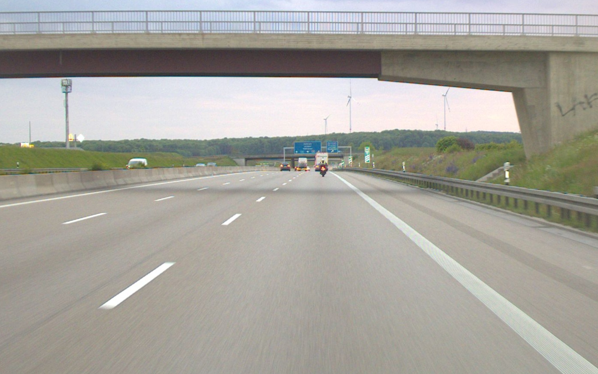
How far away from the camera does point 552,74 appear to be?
6737 cm

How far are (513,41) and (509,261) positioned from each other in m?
45.6

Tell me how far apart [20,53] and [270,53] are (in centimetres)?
1140

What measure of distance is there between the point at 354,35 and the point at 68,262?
46.5 metres

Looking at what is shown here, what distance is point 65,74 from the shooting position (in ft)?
234

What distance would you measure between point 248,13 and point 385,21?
9213mm

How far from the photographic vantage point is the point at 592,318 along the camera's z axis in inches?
557

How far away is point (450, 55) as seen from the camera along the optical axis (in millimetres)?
67456

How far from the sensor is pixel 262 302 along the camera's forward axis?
1543 cm

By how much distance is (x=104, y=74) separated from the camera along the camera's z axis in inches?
2813

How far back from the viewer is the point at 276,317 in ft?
45.5

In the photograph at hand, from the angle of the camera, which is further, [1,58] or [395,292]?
[1,58]

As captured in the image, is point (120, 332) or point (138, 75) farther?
point (138, 75)

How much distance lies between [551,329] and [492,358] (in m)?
2.00

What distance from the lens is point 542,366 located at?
1082cm

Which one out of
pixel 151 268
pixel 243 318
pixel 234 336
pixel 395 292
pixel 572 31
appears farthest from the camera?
pixel 572 31

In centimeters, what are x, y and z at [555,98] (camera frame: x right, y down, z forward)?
(1173, -403, 6736)

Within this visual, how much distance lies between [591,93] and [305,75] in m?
13.9

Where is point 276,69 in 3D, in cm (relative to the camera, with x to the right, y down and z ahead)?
(-103, -532, 6776)

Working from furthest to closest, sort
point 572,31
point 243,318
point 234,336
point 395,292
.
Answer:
point 572,31
point 395,292
point 243,318
point 234,336

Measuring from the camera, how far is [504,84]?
67920mm

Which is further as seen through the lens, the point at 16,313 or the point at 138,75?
the point at 138,75

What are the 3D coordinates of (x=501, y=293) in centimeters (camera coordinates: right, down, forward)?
(227, 118, 1653)
